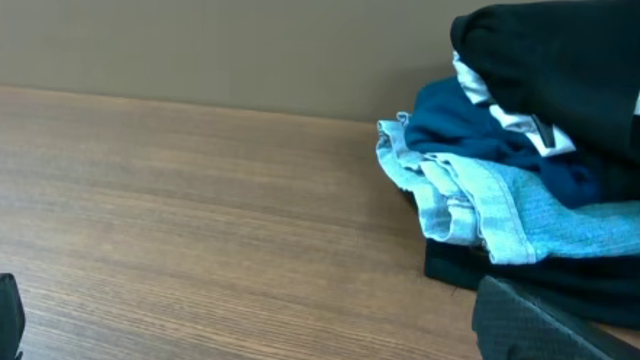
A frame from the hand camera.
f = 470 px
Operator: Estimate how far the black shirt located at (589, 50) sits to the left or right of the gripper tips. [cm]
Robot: right by 25.0
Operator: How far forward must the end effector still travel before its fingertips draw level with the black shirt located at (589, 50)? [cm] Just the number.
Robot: 27.7
